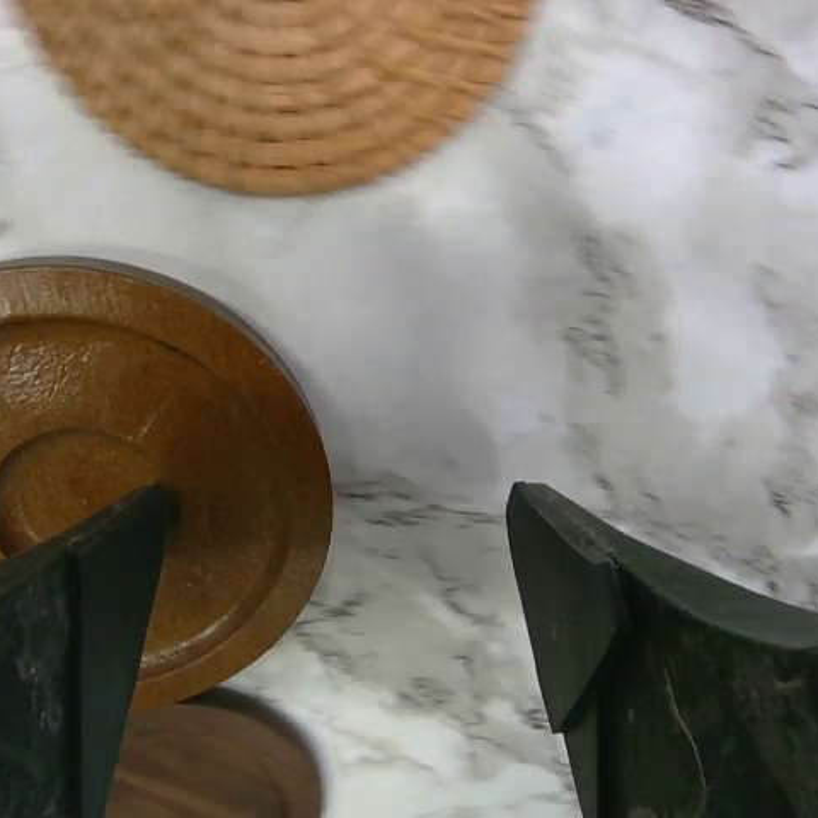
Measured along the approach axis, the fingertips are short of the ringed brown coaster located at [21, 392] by ten millimetres.
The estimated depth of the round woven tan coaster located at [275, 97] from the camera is one hundred twenty-five millimetres.
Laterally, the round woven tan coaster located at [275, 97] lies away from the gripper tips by ten millimetres left.
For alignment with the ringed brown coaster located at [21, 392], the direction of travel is left.
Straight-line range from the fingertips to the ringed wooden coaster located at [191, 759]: ninety-two millimetres.
